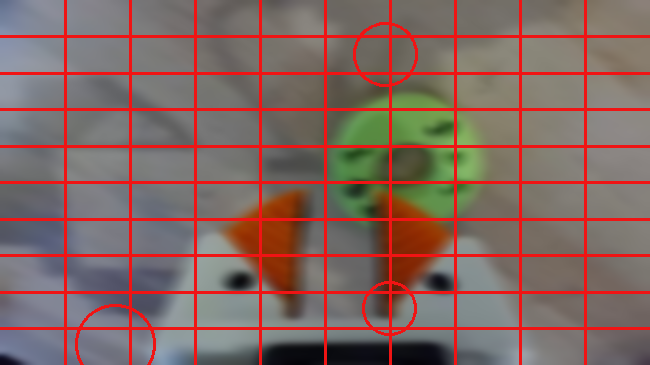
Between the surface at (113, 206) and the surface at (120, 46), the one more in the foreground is the surface at (120, 46).
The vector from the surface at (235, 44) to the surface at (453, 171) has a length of 14.6 centimetres.
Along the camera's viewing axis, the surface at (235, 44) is 21.0 centimetres out.
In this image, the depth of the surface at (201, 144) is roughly 23.6 centimetres.
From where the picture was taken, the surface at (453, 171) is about 21.9 centimetres away.
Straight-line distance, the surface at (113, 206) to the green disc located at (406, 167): 20.1 centimetres.
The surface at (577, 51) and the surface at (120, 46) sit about 25.8 centimetres from each other.
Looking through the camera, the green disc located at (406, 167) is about 23.7 centimetres away.
